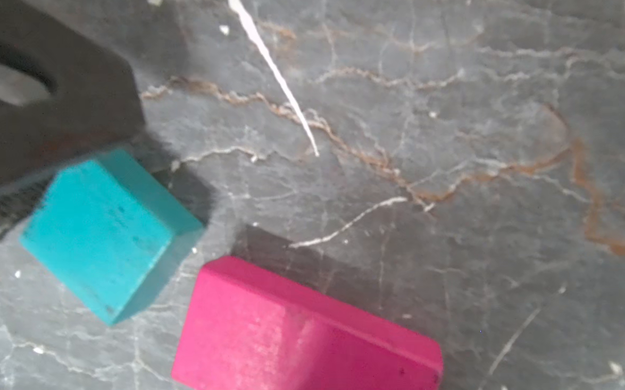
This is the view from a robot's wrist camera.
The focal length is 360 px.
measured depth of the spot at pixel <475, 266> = 0.084 m
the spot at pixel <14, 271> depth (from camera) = 0.118 m
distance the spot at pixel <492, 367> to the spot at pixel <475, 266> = 0.025 m
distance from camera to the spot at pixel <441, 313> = 0.086 m
